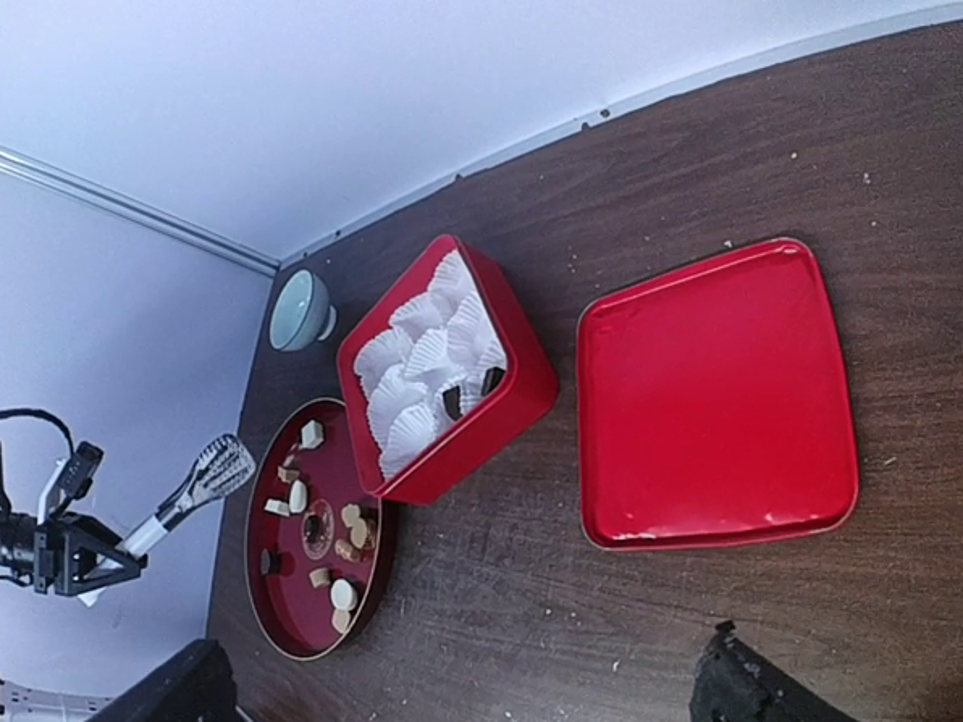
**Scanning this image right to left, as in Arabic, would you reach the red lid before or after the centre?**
before

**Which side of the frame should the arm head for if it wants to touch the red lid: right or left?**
right

